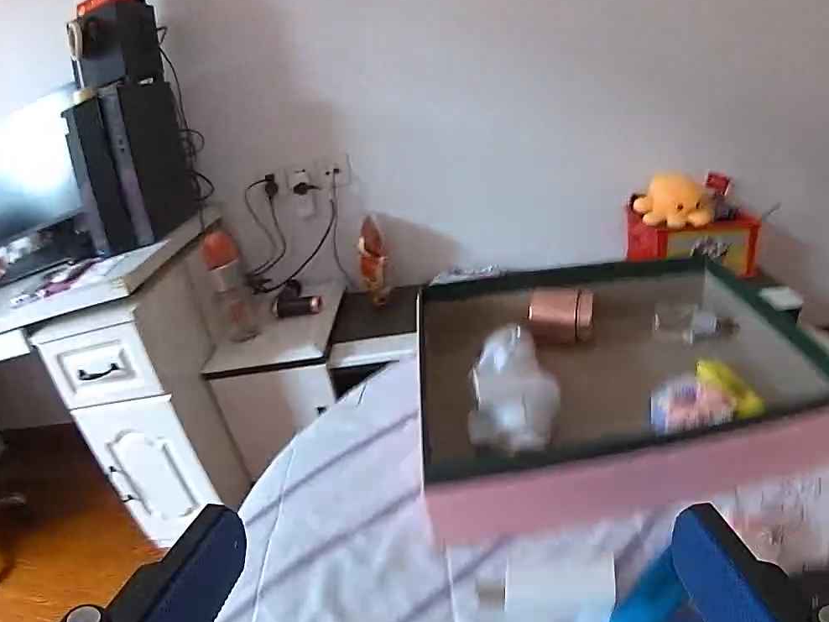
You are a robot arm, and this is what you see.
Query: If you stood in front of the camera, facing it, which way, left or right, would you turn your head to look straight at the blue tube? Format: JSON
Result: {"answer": "left"}
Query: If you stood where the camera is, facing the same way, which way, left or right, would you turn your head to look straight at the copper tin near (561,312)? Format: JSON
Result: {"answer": "right"}
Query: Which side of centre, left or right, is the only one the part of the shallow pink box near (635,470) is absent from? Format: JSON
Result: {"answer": "left"}
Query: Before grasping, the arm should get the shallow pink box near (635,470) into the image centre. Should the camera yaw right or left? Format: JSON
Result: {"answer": "right"}
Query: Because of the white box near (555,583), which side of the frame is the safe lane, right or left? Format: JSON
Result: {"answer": "left"}
